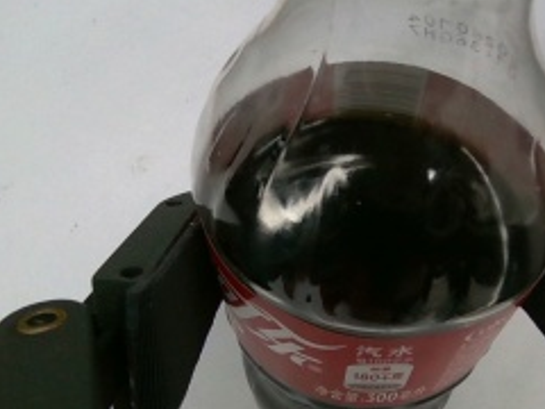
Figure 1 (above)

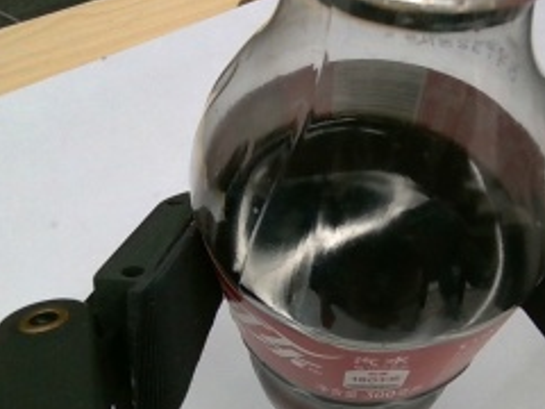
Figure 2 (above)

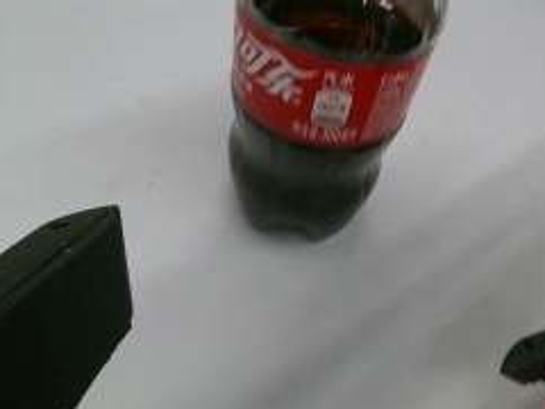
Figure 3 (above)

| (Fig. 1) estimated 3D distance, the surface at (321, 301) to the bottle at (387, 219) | 0.6in |
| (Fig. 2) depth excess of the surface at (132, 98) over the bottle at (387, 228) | 10.2in |
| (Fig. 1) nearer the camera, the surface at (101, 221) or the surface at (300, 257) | The surface at (300, 257) |
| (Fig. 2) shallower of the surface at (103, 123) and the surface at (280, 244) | The surface at (280, 244) |
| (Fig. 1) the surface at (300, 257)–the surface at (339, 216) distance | 0.3in |
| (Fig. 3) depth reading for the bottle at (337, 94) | 5.4in |
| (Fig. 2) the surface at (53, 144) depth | 11.8in |
